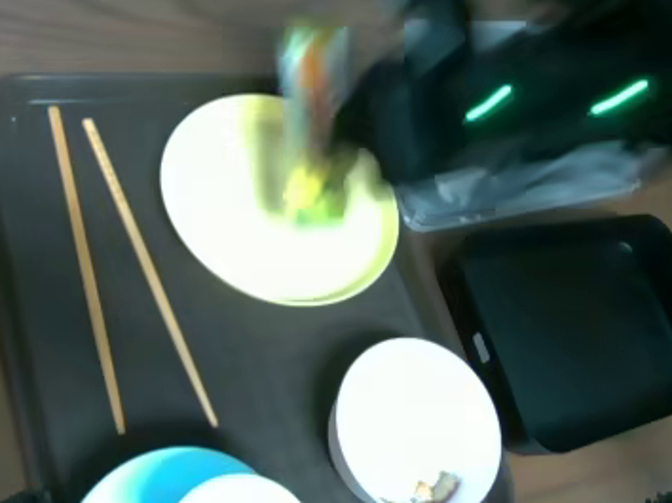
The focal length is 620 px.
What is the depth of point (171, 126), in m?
0.468
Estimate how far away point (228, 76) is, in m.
0.510
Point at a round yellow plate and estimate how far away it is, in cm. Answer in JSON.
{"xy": [302, 266], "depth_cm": 46.2}
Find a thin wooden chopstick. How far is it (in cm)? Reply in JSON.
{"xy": [88, 124], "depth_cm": 44.0}
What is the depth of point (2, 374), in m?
0.356
